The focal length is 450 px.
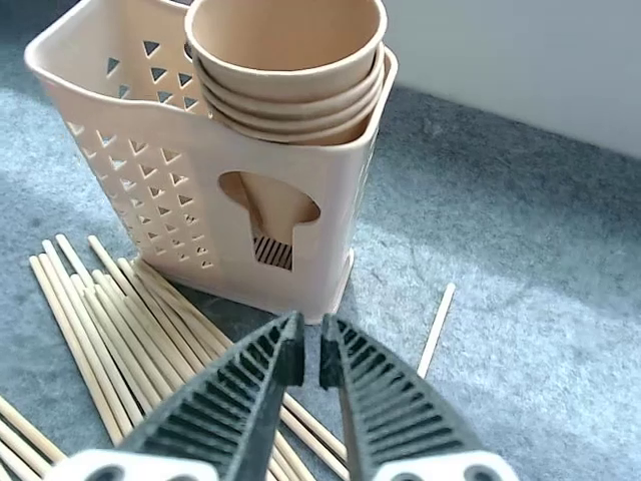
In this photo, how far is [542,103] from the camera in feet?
1.351

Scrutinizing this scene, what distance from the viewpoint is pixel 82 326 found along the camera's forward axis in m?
0.283

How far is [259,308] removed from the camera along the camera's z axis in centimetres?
30.0

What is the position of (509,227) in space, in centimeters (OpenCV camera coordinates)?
(14.0, -1.0, 35.7)

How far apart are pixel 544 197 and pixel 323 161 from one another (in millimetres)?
272

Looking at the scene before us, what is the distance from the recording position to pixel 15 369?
0.269 metres

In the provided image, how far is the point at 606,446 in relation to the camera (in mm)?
267

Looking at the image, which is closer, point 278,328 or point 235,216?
point 278,328

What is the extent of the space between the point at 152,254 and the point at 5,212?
0.133 metres

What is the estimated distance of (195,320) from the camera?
284mm

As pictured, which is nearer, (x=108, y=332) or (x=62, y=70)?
(x=62, y=70)

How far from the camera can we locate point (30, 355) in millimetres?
274

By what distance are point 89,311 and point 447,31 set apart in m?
0.358

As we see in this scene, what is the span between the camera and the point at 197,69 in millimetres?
164

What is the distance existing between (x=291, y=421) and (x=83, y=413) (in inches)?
4.67

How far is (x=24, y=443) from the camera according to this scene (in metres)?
0.243

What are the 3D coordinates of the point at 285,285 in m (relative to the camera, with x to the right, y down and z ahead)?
(-0.028, 0.026, 0.270)

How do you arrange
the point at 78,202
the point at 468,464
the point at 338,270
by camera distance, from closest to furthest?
the point at 468,464
the point at 338,270
the point at 78,202

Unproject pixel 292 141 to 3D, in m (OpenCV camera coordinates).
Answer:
(-0.015, -0.037, 0.170)

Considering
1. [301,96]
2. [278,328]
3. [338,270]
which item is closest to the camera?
[278,328]

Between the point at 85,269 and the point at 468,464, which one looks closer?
the point at 468,464

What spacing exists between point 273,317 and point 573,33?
1.048ft

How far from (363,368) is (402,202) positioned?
0.892ft
